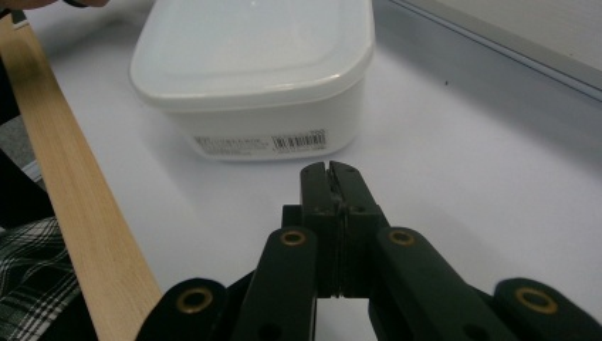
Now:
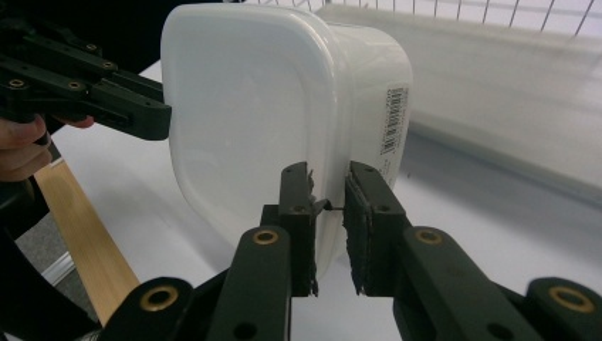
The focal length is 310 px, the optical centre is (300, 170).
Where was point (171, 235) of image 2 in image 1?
[141, 114]
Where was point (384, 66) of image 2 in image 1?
out of view
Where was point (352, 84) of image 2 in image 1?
out of view
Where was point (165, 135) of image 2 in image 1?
moved
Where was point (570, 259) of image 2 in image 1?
out of view
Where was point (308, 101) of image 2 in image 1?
out of view
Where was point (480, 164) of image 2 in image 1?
[541, 80]
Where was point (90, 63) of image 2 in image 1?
out of view
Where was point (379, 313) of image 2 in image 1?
hidden
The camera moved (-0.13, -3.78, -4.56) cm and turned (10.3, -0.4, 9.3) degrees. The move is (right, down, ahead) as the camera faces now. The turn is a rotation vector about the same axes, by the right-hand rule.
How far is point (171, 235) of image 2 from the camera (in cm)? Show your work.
Match in image 1: (141, 114)
Lens distortion: small
With the camera's turn undone = (141, 114) rotated by (-10.3, 0.4, -9.3) degrees = (143, 196)
Shift in y = 196 − 235 = -39 px
Pixels from centre = 196 − 170 = 26 px
Depth = (focal length × move down − pixels from centre × move ahead) ÷ shift = (310 × (-3.78) − 26 × (-4.56)) ÷ (-39) = (-1171.8 − (-118.56)) ÷ (-39) = -1053.24 ÷ (-39) = 27.0 cm
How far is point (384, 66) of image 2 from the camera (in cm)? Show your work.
Match in image 1: out of view, so can't triangulate
Depth ≈ 11.5 cm
